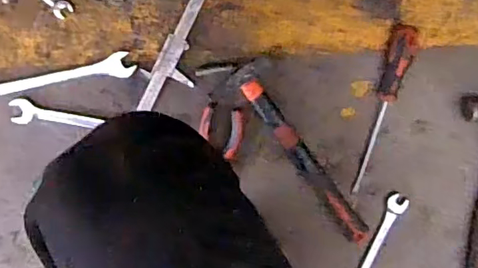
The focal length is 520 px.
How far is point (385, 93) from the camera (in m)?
0.679
